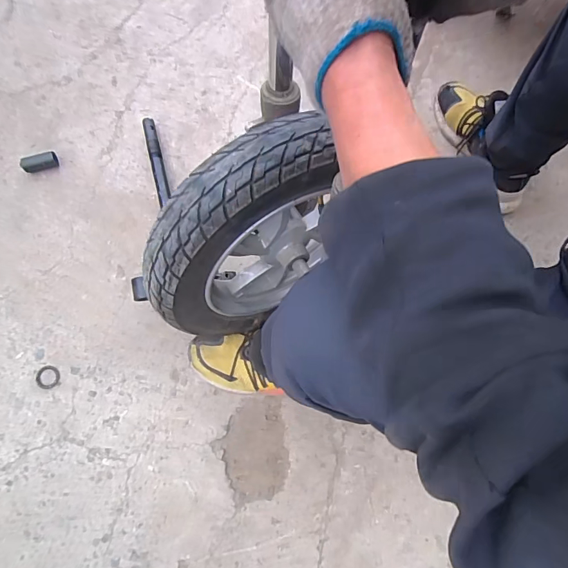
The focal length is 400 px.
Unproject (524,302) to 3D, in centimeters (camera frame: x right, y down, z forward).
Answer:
(11.9, 0.9, 20.0)

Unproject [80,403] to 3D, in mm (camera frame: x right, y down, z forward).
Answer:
(-353, 208, 704)

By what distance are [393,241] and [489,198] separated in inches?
2.27

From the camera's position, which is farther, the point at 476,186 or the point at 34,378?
the point at 34,378

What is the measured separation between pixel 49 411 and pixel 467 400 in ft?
2.412

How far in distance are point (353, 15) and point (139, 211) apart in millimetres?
675

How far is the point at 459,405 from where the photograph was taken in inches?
7.05

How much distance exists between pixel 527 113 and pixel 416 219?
54.8 cm

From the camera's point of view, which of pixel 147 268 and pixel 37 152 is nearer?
pixel 147 268

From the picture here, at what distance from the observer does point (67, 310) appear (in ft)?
2.461

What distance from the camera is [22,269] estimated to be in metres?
0.767

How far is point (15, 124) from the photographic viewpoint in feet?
2.783

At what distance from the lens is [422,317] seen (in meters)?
0.196

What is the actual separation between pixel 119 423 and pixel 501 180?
80.8cm

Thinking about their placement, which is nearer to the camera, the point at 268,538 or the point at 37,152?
the point at 268,538

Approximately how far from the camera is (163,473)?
2.246ft

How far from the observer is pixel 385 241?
0.672 feet

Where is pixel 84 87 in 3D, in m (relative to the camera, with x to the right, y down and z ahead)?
(-0.429, -0.423, 0.871)

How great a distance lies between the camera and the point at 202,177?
404mm

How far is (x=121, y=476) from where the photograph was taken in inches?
26.71

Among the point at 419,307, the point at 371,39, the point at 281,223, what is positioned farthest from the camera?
the point at 281,223

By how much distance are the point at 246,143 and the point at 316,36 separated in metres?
0.185

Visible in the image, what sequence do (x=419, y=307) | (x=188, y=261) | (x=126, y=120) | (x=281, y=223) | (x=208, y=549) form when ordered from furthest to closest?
(x=126, y=120) → (x=208, y=549) → (x=281, y=223) → (x=188, y=261) → (x=419, y=307)
